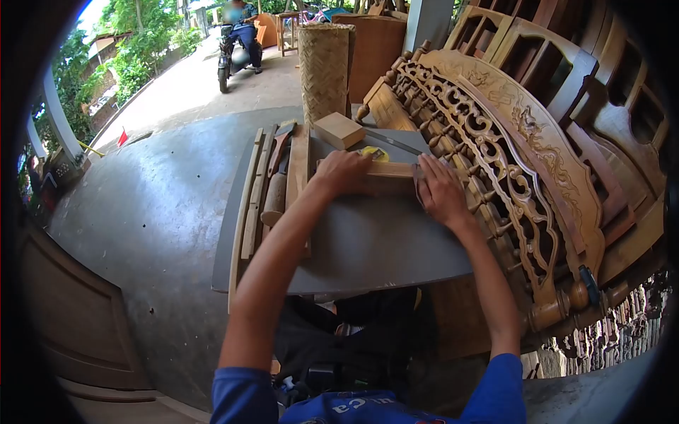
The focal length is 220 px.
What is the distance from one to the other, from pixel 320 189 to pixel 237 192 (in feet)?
0.676

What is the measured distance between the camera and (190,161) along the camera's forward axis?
3.729 ft

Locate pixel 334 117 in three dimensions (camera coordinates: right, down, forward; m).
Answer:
(-0.035, -0.238, 0.484)

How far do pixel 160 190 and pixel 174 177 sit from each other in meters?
0.134

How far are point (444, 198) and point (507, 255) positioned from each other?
14.69 inches

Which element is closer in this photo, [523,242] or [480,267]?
[480,267]

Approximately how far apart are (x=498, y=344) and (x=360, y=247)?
0.277m

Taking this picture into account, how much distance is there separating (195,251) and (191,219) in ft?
0.640

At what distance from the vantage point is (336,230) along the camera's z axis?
1.189 feet

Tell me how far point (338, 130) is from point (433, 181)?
239mm

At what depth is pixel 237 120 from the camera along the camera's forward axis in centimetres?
140.9

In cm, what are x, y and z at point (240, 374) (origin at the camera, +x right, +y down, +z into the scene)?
(-9.8, 14.3, 14.0)

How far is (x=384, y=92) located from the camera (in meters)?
1.094

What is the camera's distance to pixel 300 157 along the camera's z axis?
1.323 feet

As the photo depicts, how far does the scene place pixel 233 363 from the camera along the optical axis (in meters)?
0.149

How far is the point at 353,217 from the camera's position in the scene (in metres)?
0.373

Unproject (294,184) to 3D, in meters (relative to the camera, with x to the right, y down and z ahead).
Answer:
(-0.095, -0.055, 0.366)

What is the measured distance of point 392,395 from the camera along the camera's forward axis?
278 mm

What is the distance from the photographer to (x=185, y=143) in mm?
1253
